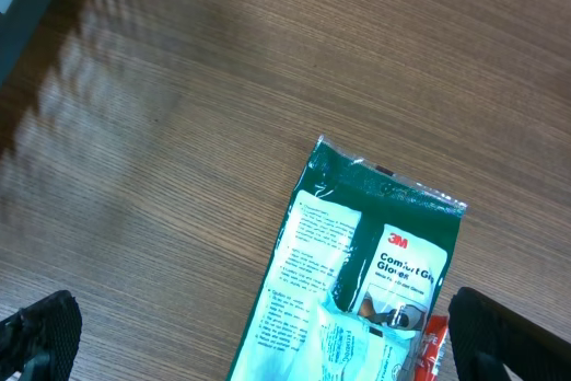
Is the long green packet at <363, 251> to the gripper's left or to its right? With respect to the fingers, the long green packet at <363, 251> is located on the right.
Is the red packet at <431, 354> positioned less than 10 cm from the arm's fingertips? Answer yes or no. no
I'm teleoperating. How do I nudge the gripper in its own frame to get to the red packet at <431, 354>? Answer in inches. The hand-frame displacement from the fingertips to the red packet at <431, 354> is 4.6 in to the right, 5.6 in down and 3.9 in forward.
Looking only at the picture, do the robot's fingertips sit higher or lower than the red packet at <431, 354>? In the picture, the robot's fingertips appear higher than the red packet at <431, 354>.
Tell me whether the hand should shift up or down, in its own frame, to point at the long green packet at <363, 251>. In the end effector's frame, the vertical direction toward the long green packet at <363, 251> is down.
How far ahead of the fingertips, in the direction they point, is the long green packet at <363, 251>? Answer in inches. The gripper's remaining advance to be level with the long green packet at <363, 251> is 5.8 in.
